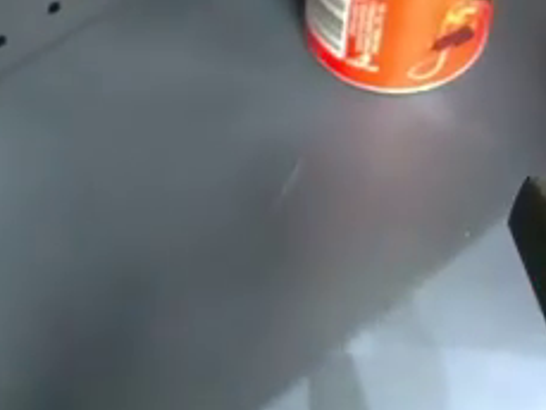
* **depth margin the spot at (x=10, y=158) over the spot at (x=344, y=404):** 38 mm
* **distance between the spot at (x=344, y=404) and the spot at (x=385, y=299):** 35 mm
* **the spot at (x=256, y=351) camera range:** 229 mm
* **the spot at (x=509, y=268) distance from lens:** 245 mm
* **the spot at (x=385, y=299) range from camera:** 239 mm
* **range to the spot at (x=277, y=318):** 235 mm
